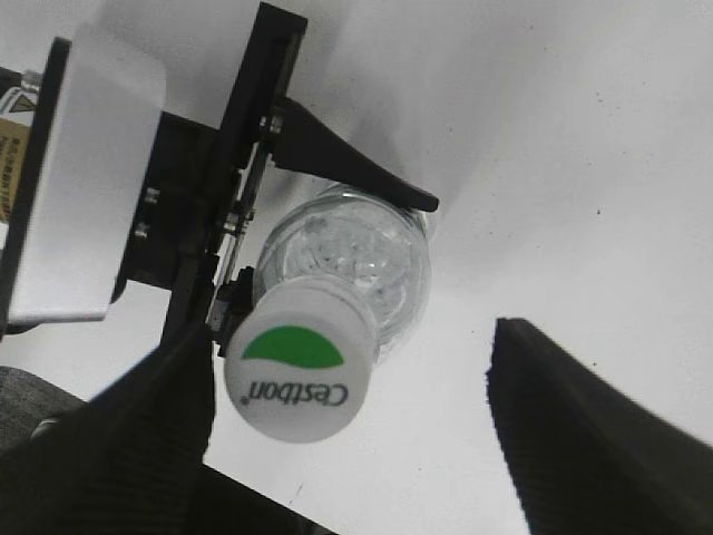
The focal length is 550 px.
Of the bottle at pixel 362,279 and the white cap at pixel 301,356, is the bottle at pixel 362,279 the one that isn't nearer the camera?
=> yes
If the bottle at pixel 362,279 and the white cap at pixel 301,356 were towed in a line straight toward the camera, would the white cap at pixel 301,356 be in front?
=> yes
